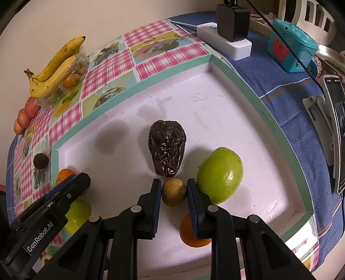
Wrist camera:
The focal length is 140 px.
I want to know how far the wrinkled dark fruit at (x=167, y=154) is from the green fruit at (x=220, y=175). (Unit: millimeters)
Estimated: 50 mm.

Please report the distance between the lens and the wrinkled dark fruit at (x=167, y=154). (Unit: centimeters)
I'd estimate 12.3 cm.

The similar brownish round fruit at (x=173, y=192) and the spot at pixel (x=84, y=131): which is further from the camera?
The spot at pixel (x=84, y=131) lies farther out.

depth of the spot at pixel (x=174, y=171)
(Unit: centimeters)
Depth: 12.4 cm.

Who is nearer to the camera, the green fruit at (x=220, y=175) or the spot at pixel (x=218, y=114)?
Going with the green fruit at (x=220, y=175).

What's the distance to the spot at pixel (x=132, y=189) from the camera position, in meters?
It's about 0.140 m away.

